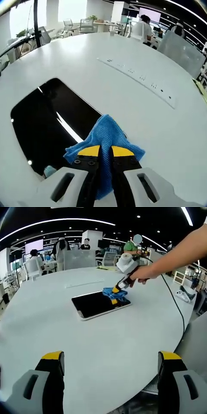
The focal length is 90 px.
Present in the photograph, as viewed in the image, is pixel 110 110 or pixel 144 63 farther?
pixel 144 63

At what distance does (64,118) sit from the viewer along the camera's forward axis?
151 millimetres

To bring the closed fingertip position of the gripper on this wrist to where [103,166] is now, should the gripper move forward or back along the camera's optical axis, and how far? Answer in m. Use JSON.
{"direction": "back", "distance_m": 0.036}

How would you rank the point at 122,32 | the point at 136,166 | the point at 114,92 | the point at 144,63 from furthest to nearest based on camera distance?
the point at 122,32 > the point at 144,63 > the point at 114,92 > the point at 136,166

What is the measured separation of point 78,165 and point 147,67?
0.393m

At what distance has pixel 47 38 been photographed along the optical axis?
116.1 cm

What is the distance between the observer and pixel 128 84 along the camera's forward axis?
0.774ft

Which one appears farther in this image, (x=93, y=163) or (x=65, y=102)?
(x=65, y=102)

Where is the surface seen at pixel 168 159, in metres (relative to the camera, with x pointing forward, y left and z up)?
(0.124, -0.135, -0.113)

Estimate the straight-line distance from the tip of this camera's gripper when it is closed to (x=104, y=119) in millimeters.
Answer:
35

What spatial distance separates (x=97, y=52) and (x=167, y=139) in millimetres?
391

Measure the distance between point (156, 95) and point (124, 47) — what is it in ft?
1.232

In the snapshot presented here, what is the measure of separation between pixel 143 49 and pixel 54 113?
0.661 metres

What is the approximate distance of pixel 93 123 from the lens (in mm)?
153

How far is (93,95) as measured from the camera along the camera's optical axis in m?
0.197

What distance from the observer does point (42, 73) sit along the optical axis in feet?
0.753

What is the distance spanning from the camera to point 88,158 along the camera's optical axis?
0.077 meters

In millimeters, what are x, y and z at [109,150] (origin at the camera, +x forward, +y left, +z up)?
(104, -8, -60)

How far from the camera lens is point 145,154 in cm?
13.2

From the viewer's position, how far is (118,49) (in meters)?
0.407

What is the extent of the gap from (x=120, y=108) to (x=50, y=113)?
0.140 metres

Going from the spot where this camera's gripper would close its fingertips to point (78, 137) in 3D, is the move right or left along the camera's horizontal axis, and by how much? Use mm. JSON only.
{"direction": "left", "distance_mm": 47}

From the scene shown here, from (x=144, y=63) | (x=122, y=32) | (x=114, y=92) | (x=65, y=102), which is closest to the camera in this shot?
(x=65, y=102)

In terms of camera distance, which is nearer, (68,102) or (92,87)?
(68,102)

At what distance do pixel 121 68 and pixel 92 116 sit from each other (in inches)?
7.82

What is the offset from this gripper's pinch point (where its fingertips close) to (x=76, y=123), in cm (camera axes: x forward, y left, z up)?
(2.2, 5.3, 2.4)

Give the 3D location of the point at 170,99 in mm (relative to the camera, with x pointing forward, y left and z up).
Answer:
(229, -210, 14)
